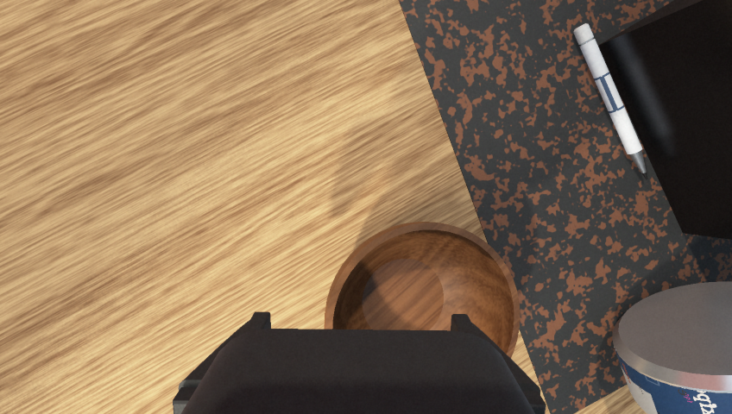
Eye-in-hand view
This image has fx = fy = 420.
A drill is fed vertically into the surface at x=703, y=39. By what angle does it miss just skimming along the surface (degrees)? 0
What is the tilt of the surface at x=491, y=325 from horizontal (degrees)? 73
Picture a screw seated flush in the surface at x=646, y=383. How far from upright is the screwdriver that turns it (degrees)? 88
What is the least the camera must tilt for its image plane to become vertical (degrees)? 79
